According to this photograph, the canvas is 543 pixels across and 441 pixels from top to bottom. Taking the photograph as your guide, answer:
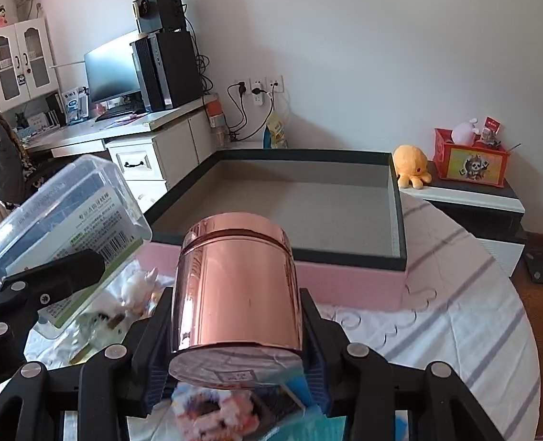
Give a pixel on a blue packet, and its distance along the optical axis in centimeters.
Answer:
[302,440], 14.5 centimeters

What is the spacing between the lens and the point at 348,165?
16.65 inches

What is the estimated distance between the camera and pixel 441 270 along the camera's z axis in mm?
267

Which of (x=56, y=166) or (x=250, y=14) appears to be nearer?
(x=250, y=14)

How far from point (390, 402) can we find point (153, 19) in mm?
1465

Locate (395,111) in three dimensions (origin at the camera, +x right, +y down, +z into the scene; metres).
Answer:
(0.579, -0.495, 1.205)

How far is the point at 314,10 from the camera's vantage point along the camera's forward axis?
3.501 feet

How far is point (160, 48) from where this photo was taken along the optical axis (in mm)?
1058

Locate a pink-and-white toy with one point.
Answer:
(221, 416)

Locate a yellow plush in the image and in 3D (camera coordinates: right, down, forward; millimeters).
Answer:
(412, 166), at (548, -207, 1034)

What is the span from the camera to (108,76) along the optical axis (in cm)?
139.7

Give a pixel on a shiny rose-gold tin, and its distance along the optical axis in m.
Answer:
(240, 287), 0.078 m

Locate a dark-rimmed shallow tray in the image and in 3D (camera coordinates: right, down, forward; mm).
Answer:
(397, 201), at (136, -20, 294)

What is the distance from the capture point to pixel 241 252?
87 millimetres

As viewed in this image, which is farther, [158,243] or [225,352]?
[158,243]

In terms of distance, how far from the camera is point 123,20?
133.8 centimetres

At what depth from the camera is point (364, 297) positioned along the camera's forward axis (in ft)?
0.79

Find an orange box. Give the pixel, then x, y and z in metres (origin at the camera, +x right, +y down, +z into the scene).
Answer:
(472, 158), at (0.836, -0.249, 0.990)

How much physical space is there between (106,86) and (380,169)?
1701 mm

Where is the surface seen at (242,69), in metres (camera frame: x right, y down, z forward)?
(-0.126, -0.754, 1.331)

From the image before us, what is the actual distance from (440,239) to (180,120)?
118.5 centimetres

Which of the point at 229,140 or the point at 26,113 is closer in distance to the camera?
the point at 229,140

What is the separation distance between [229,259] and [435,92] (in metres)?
1.39
